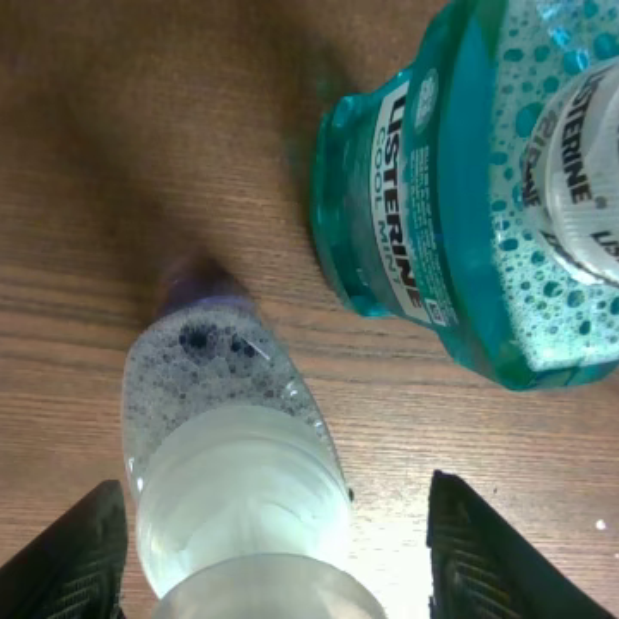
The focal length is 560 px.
Q1. Report the distance the bottle at (496,234) lies ahead of the fingertips along the gripper's heading.
A1. 0.7in

Q2. Is the bottle at (496,234) to the gripper's left or to its right?
A2. right

